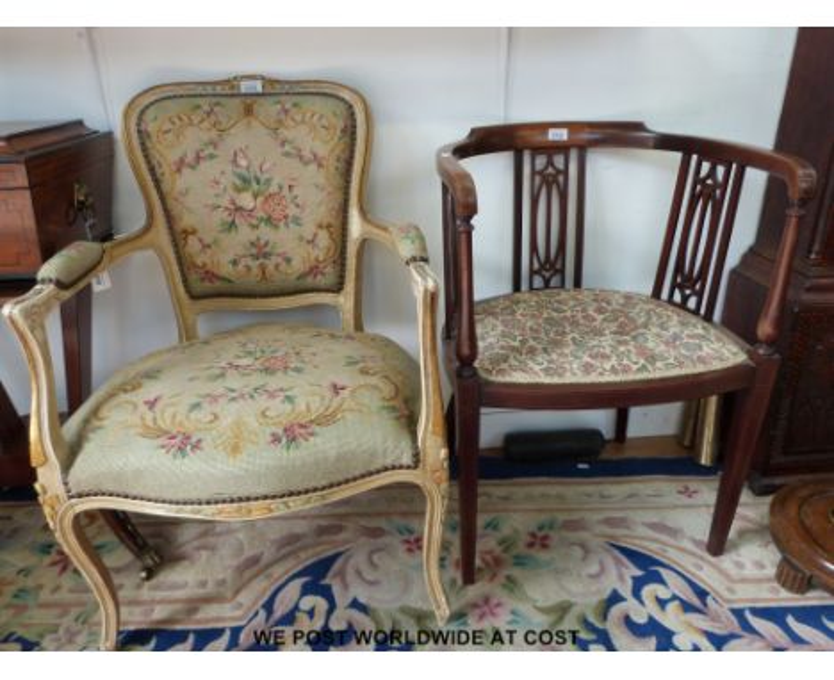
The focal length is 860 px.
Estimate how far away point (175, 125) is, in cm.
147.1
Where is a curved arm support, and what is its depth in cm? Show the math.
Pixel: (779, 280)
Edges: (765, 351), (797, 202)
Apparent size = sqrt((797 - 765)^2 + (351 - 202)^2) = 152 px
Real size ≈ 23.7 cm
Depth = focal length * real size / apparent size = 860 * 23.7 / 152 = 134.1 cm
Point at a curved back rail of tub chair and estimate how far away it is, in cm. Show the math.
Pixel: (569, 200)
Edges: (444, 218), (801, 214)
Apparent size = sqrt((801 - 444)^2 + (218 - 214)^2) = 357 px
Real size ≈ 65.0 cm
Depth = focal length * real size / apparent size = 860 * 65.0 / 357 = 156.6 cm
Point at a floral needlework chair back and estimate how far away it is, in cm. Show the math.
Pixel: (252, 186)
Edges: (186, 89), (325, 291)
Apparent size = sqrt((325 - 186)^2 + (291 - 89)^2) = 245 px
Real size ≈ 42.8 cm
Depth = focal length * real size / apparent size = 860 * 42.8 / 245 = 150.2 cm
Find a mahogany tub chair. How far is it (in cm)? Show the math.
Pixel: (605, 323)
Edges: (448, 369), (811, 191)
Apparent size = sqrt((811 - 448)^2 + (369 - 191)^2) = 404 px
Real size ≈ 68.4 cm
Depth = focal length * real size / apparent size = 860 * 68.4 / 404 = 145.6 cm
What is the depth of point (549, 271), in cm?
165.8
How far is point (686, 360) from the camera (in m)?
1.362
